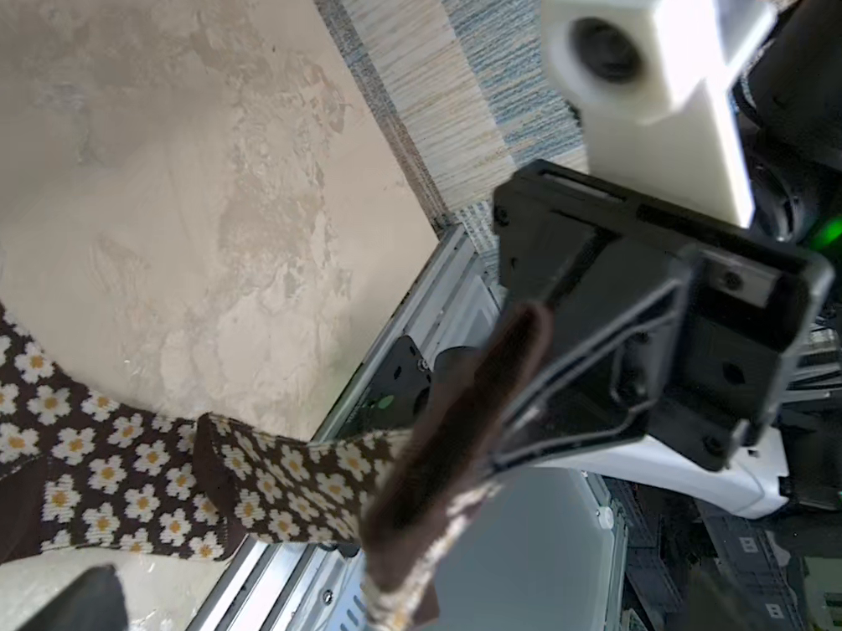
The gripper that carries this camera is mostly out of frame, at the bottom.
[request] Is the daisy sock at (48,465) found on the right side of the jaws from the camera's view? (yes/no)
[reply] No
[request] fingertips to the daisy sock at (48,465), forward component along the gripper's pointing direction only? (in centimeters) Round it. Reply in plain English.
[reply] The fingertips would come level with the daisy sock at (48,465) after a forward move of 16 cm.
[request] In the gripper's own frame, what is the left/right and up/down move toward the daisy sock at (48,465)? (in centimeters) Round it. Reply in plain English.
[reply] Aligning the claw with the daisy sock at (48,465) in the gripper frame takes 20 cm to the left and 13 cm down.
